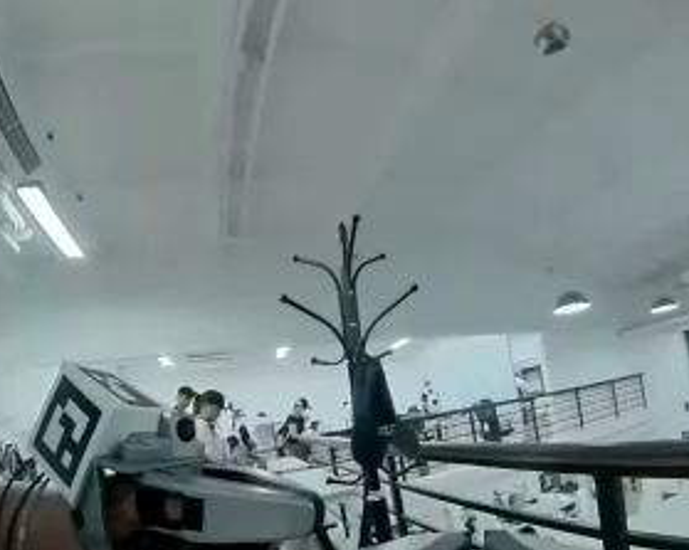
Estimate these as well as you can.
Q1. How far off is the spot at 277,45 from whoever took this picture?
A: 2.63 m
B: 8.17 m
C: 4.64 m
A1. A

Q2. checking depth order, the spot at 500,178 or the spot at 598,53 nearer the camera?
A: the spot at 500,178
B: the spot at 598,53
A2. B

Q3. Q: distance between the spot at 500,178 and the spot at 169,109?
A: 1.72 m
B: 3.26 m
C: 11.63 m
D: 6.16 m
A3. B

